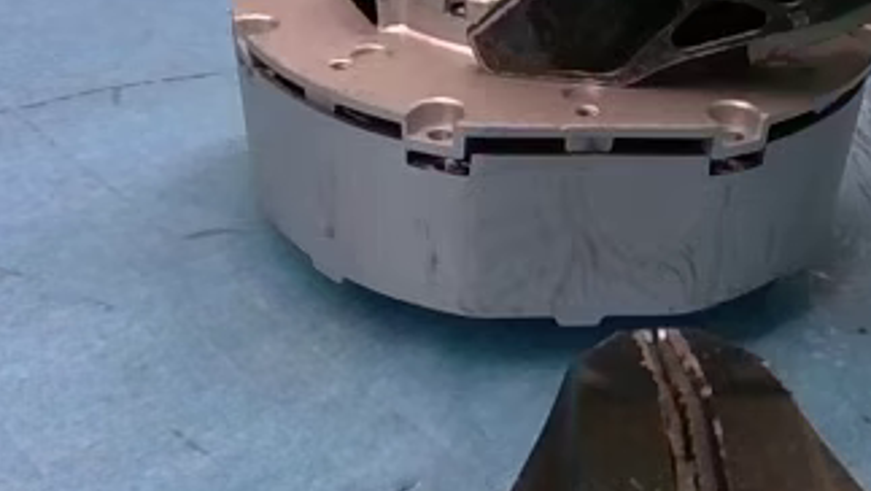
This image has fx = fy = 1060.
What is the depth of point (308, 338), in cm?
14.5
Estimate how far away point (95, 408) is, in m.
0.131
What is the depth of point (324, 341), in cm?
14.5
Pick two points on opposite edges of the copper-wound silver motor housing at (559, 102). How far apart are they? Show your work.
Real size ≈ 8.2 cm
Edges: (244, 102), (858, 102)
Size in pixels = 858 - 244 = 614 px
